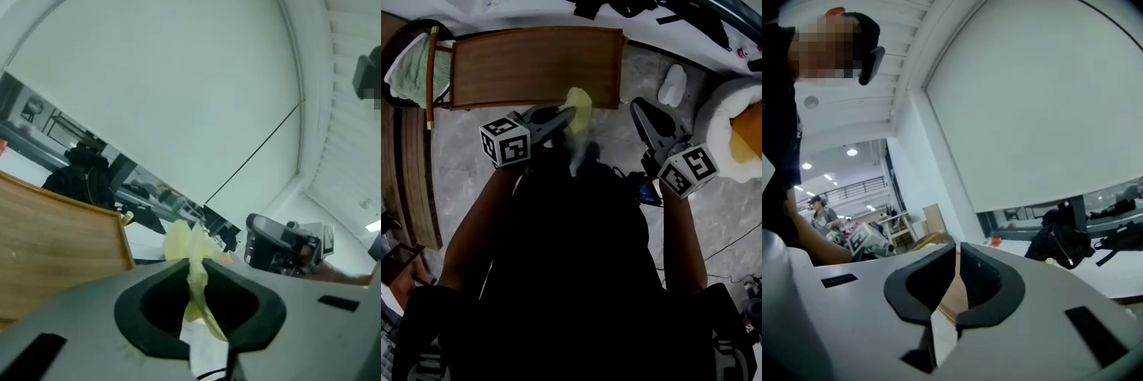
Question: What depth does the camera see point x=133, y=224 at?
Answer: Depth: 908 mm.

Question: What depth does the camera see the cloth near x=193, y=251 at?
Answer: Depth: 111 mm.

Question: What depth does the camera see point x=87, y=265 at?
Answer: Depth: 219 mm.

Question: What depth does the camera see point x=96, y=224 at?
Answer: Depth: 317 mm.

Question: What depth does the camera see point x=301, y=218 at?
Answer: Depth: 2828 mm.

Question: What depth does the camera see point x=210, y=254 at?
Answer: Depth: 118 mm.

